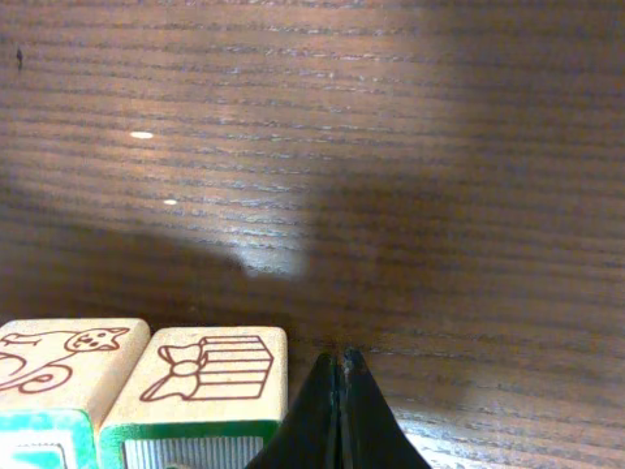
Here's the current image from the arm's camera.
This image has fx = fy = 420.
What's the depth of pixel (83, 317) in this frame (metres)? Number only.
0.111
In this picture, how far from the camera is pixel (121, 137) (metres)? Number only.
0.105
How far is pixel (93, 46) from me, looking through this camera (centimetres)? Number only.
10.4
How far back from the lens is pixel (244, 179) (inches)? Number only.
4.0
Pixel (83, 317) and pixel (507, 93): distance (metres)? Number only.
0.116
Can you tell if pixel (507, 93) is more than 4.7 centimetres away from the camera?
yes
